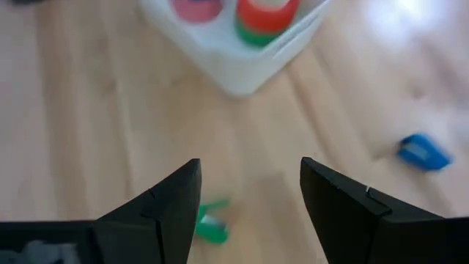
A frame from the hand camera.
Operator: right or left: which way should the red roll at (x=266, y=21) be moved, in this photo, to come into line with the gripper?
1) right
2) left
Robot: 2) left
Operator: Can you tell me whether the gripper should move up or down in the image to get away from the green tape roll at (x=254, y=39)?
1) up
2) down
Robot: 2) down
Operator: Given the location of the red roll at (x=266, y=21), what camera-frame translation (left/right, up/down, forward/back) would bring the green tape roll at (x=254, y=39) to it? [mm]
Robot: 9 mm right, 7 mm up, 26 mm back
